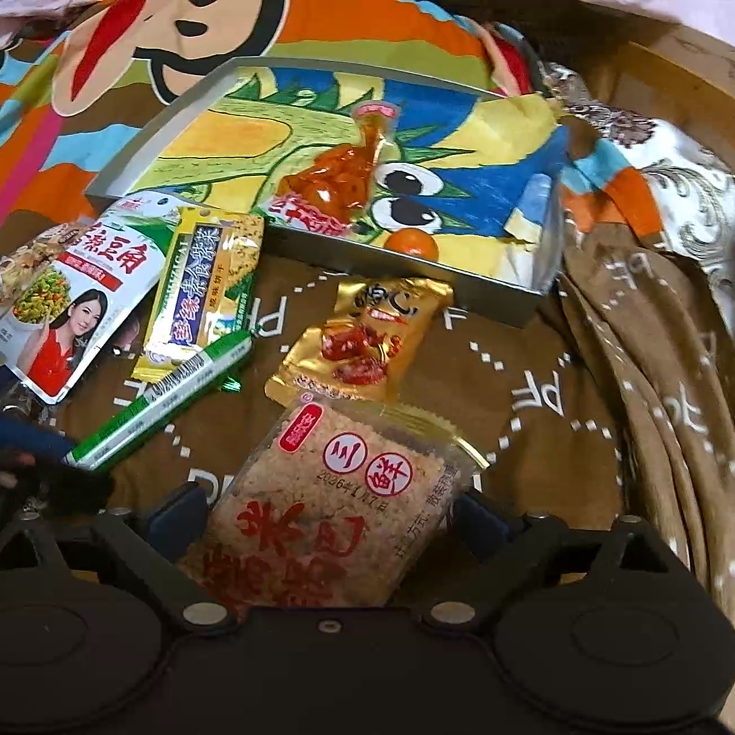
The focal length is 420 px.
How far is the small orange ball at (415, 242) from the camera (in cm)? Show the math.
Actual span ≈ 2.9 cm
Edge pixels: (390, 236), (438, 248)
Span in pixels = √((438 - 390)² + (248 - 236)²) = 49 px
Depth = focal length × actual span / span in pixels = 420 × 2.9 / 49 = 24.9 cm
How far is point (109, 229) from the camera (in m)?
0.23
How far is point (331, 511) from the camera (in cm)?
12.3
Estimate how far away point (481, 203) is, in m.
0.28
